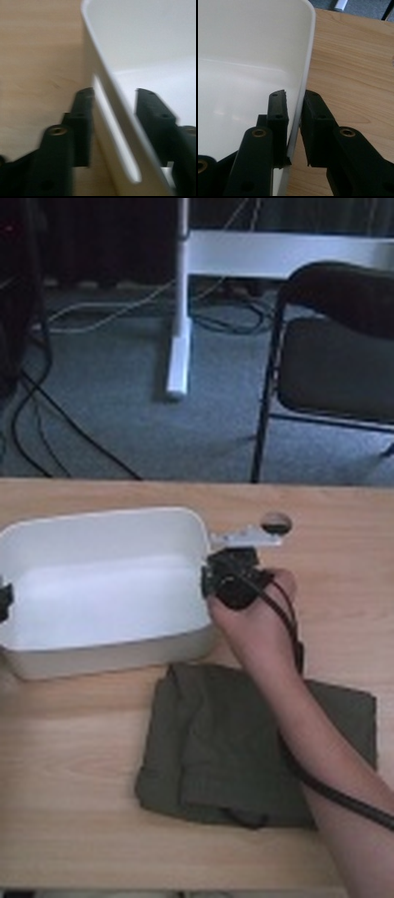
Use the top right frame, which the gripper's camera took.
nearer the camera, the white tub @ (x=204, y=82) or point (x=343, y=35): The white tub @ (x=204, y=82)
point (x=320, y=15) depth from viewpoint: 11.8in
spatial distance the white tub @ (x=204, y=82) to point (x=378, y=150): 8.2in
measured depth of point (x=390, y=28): 11.3in
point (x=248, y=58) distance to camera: 8.6in
